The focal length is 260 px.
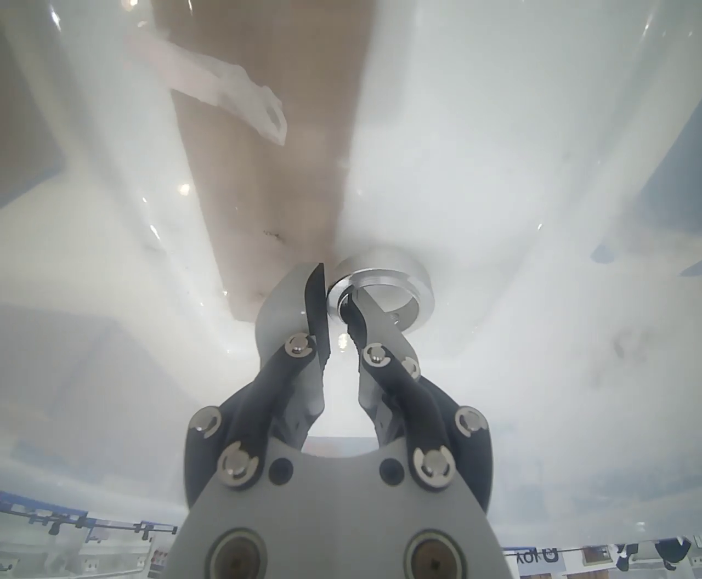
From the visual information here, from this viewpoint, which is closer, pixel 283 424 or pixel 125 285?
pixel 283 424

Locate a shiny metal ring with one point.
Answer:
[395, 279]

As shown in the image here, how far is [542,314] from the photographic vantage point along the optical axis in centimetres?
14.2

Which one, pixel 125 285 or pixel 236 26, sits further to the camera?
pixel 125 285

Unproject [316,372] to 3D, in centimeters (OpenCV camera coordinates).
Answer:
(-0.8, 2.9, 9.1)

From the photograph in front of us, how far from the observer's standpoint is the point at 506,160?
0.091 meters

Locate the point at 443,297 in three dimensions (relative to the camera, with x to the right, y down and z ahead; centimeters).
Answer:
(5.6, 0.5, 14.0)

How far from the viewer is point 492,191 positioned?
0.099 metres

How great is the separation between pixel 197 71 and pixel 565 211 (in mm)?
144

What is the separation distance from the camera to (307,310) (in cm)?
10.6

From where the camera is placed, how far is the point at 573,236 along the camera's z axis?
0.354 feet

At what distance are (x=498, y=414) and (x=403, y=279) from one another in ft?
0.676

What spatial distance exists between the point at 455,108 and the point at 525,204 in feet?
0.159

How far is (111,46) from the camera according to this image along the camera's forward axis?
7.4 cm

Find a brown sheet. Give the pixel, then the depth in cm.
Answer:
[274, 164], 9.9 cm

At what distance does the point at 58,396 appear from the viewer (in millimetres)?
282

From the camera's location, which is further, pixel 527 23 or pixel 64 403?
pixel 64 403

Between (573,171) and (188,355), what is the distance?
25.0 centimetres

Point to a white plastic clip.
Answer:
(241, 104)

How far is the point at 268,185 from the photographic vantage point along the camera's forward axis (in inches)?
4.13
